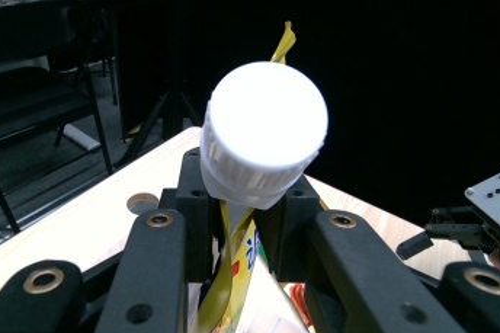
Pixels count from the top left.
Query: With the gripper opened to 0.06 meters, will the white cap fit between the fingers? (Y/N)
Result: Y.
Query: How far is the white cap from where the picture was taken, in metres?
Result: That's 0.065 meters.
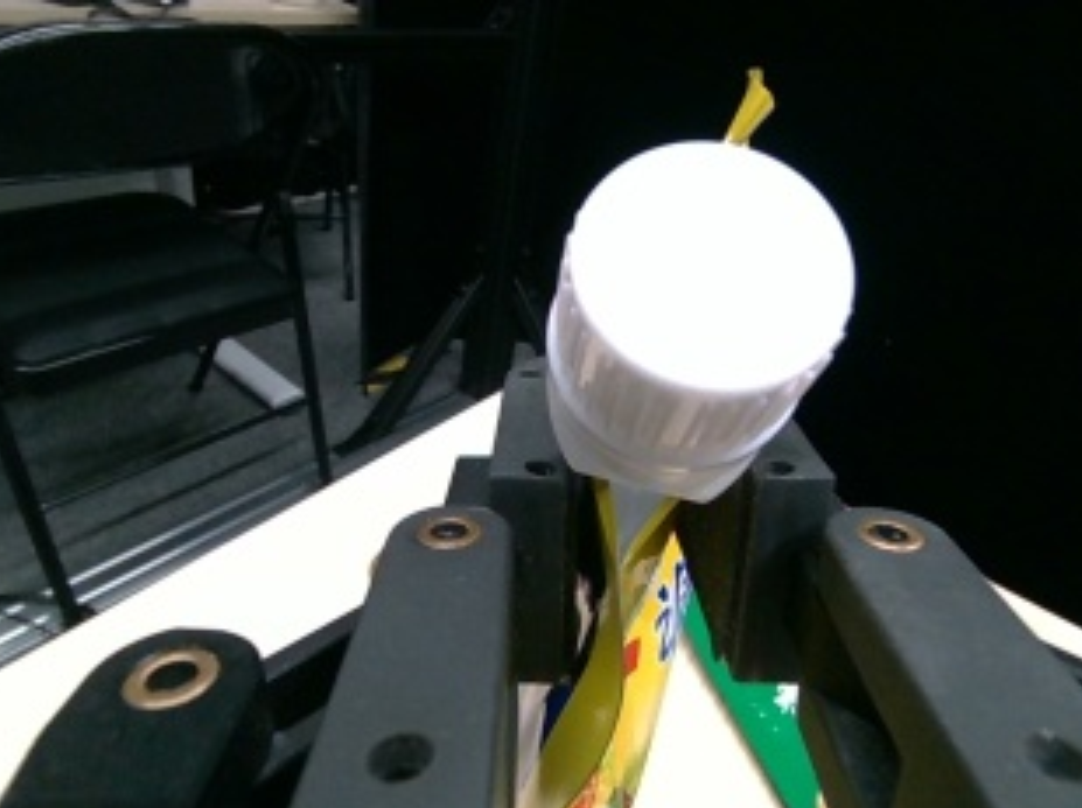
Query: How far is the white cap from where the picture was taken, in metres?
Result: That's 0.066 meters.
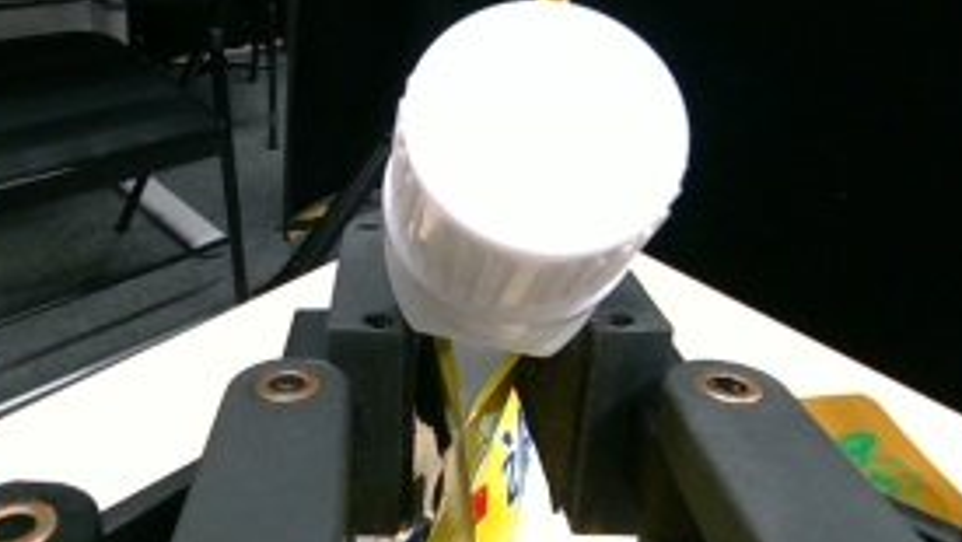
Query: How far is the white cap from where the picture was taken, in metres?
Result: That's 0.066 meters.
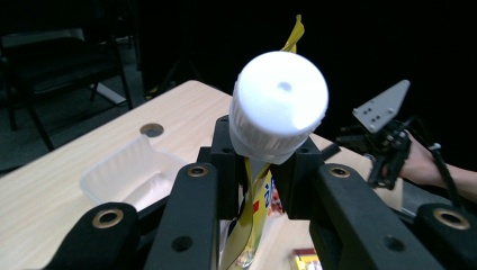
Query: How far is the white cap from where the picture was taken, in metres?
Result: That's 0.065 meters.
